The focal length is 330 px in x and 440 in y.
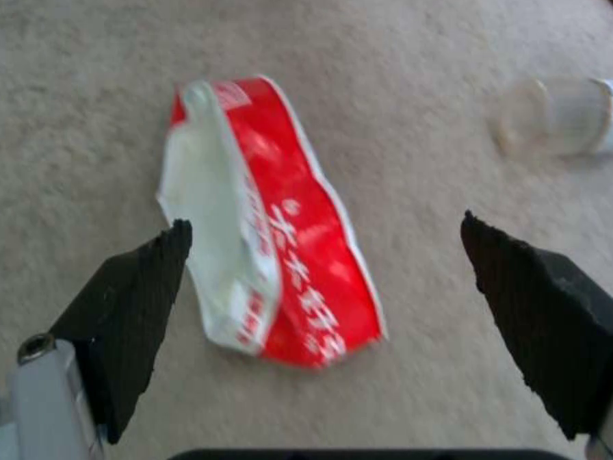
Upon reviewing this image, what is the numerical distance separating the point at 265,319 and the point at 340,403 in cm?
6.1

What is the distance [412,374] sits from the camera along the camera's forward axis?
0.200 metres

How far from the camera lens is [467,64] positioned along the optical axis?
31.3cm

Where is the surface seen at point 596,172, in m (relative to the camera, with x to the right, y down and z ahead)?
(0.272, -0.040, 0.312)

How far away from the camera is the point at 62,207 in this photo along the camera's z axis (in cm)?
17.6

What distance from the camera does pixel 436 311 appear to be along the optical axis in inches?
8.63

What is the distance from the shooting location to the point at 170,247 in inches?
4.15

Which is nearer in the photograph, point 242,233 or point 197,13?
point 242,233

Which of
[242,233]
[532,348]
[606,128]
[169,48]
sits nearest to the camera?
[532,348]

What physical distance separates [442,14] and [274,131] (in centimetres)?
22.1

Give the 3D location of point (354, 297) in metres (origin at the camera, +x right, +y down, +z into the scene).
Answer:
(0.029, 0.030, 0.197)

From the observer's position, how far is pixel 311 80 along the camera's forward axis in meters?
0.254

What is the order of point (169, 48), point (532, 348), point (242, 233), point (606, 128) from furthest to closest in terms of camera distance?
1. point (606, 128)
2. point (169, 48)
3. point (242, 233)
4. point (532, 348)

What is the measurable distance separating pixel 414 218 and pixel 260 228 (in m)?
0.133

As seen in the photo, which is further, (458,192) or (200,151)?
(458,192)

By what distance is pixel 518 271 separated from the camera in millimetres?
96

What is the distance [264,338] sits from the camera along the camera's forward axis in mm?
161

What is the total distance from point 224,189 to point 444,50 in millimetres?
255

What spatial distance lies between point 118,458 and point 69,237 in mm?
88

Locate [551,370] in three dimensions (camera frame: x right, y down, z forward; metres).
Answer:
(0.063, 0.027, 0.085)

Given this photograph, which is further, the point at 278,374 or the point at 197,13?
the point at 197,13

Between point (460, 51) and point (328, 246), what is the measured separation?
0.221m

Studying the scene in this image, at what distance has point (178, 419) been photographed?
0.160 metres
